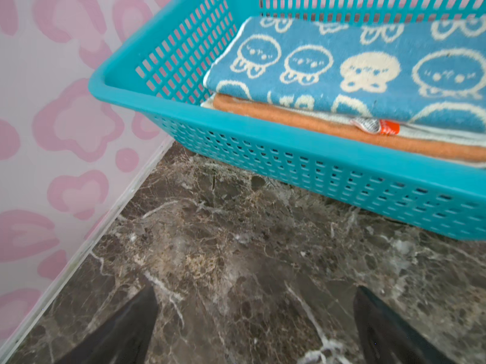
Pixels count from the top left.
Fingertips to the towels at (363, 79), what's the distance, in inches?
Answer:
7.9 in
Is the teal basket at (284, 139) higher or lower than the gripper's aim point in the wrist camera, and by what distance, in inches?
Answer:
up 2.4 in
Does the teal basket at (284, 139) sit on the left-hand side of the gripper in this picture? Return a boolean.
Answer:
false
